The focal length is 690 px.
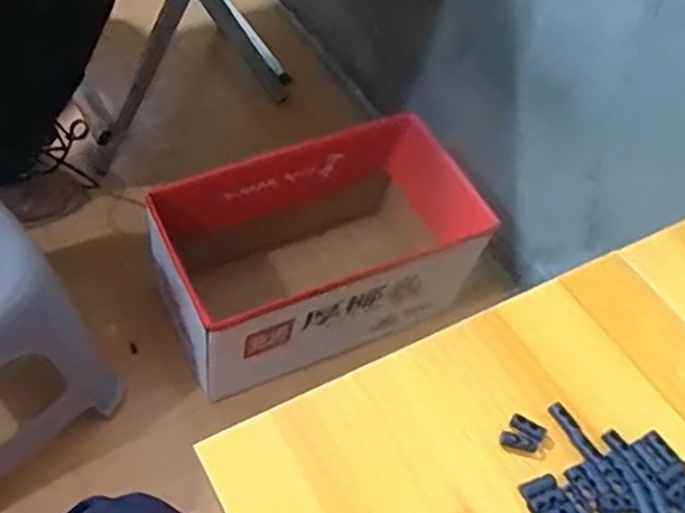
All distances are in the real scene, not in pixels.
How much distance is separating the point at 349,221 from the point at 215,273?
0.218 meters

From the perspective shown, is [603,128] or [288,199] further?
[288,199]

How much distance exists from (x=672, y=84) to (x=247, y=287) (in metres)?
0.549

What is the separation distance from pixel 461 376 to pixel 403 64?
36.00 inches

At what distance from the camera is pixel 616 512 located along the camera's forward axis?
358mm

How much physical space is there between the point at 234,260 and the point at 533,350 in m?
0.621

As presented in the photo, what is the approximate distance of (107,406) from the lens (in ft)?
2.630

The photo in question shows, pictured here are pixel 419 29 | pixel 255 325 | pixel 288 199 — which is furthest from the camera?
pixel 419 29

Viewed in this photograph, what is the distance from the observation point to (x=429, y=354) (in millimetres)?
396

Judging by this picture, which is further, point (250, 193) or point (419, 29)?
point (419, 29)

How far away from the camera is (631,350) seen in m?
0.417

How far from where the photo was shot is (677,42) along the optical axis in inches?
27.72

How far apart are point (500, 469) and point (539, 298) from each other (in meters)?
0.112

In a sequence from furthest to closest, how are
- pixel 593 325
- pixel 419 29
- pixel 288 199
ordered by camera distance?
pixel 419 29
pixel 288 199
pixel 593 325

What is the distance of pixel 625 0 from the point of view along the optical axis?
719mm

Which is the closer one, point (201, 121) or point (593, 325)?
point (593, 325)

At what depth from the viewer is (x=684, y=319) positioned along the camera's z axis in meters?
0.431

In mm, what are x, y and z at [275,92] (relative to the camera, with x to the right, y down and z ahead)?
(-125, -287, 1224)

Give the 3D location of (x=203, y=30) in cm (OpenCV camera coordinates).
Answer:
(-24.7, -39.0, 119.4)

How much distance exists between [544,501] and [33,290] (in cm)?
45.3

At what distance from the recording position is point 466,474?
0.361 meters

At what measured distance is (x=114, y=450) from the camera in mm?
779

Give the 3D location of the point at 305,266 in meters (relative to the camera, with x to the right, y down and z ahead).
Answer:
(-0.057, 0.015, 0.980)
